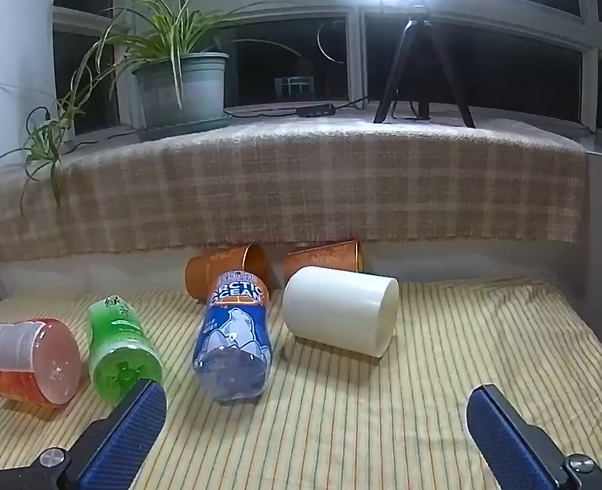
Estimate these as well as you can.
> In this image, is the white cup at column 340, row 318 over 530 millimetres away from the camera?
No.
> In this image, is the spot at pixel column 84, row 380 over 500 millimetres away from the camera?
No.
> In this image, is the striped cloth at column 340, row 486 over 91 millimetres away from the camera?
Yes.
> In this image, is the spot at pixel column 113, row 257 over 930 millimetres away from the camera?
No.
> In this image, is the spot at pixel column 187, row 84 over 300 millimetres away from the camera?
Yes.
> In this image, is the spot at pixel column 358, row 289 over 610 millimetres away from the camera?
No.
